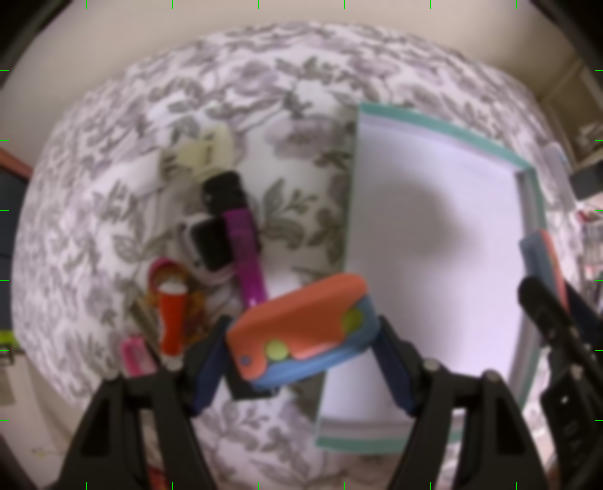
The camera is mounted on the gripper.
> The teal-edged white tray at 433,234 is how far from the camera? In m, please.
~0.176 meters
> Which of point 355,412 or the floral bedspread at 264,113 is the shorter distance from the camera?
point 355,412
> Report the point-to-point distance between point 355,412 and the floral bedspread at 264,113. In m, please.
~0.298 meters
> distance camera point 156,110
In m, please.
~0.225 meters
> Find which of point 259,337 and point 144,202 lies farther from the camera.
point 144,202
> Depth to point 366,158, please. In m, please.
~0.190 meters
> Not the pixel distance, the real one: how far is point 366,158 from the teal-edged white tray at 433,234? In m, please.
~0.090 meters
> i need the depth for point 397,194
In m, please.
~0.184 meters
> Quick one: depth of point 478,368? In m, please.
~0.155 meters
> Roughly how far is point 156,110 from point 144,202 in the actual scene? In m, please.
~0.149 meters
